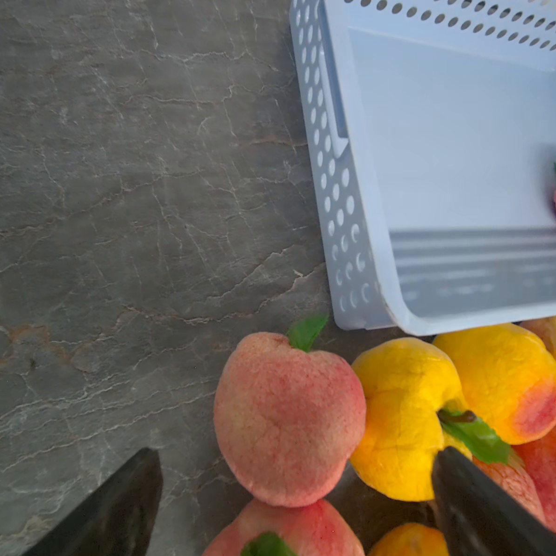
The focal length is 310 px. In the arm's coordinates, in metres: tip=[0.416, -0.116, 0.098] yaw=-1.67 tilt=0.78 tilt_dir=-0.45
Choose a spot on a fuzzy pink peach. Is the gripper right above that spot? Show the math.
Fuzzy pink peach: pixel (290, 405)
Going straight down, the gripper lands at: (271, 441)
Error right in the image ≈ 0.006 m
Error up in the image ≈ 0.012 m
Image right, in the arm's axes = (cos(yaw), sin(yaw)) = (cos(-1.67), sin(-1.67)) = (-0.099, -0.995)
Image up, in the arm's axes = (-sin(yaw), cos(yaw)) = (0.995, -0.099)
Move = error right * image right + error up * image up = 0.006 * (-0.099, -0.995) + 0.012 * (0.995, -0.099) = (0.011, -0.007) m
Goal = tip + move = (0.416, -0.116) + (0.011, -0.007) = (0.427, -0.123) m
Length of the move = sqrt(0.011^2 + (-0.007)^2) = 0.013 m
Lined up (within 0.02 m)? 0.013 < 0.02, so yes
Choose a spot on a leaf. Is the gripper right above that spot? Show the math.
Leaf: pixel (302, 343)
Going straight down, the gripper lands at: (271, 441)
Error right in the image ≈ 0.018 m
Error up in the image ≈ 0.036 m
Image right, in the arm's axes = (cos(yaw), sin(yaw)) = (cos(-1.67), sin(-1.67)) = (-0.099, -0.995)
Image up, in the arm's axes = (-sin(yaw), cos(yaw)) = (0.995, -0.099)
Move = error right * image right + error up * image up = 0.018 * (-0.099, -0.995) + 0.036 * (0.995, -0.099) = (0.034, -0.021) m
Goal = tip + move = (0.416, -0.116) + (0.034, -0.021) = (0.450, -0.137) m
Length of the move = sqrt(0.034^2 + (-0.021)^2) = 0.040 m
Lined up (within 0.02 m)? 0.040 >= 0.02, so no
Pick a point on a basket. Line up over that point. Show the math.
Basket: pixel (452, 94)
Going straight down, the gripper lands at: (271, 441)
Error right in the image ≈ 0.178 m
Error up in the image ≈ 0.251 m
Image right, in the arm's axes = (cos(yaw), sin(yaw)) = (cos(-1.67), sin(-1.67)) = (-0.099, -0.995)
Image up, in the arm's axes = (-sin(yaw), cos(yaw)) = (0.995, -0.099)
Move = error right * image right + error up * image up = 0.178 * (-0.099, -0.995) + 0.251 * (0.995, -0.099) = (0.232, -0.202) m
Goal = tip + move = (0.416, -0.116) + (0.232, -0.202) = (0.648, -0.318) m
Length of the move = sqrt(0.232^2 + (-0.202)^2) = 0.308 m
Already lined up (within 0.02 m)? 0.308 >= 0.02, so no
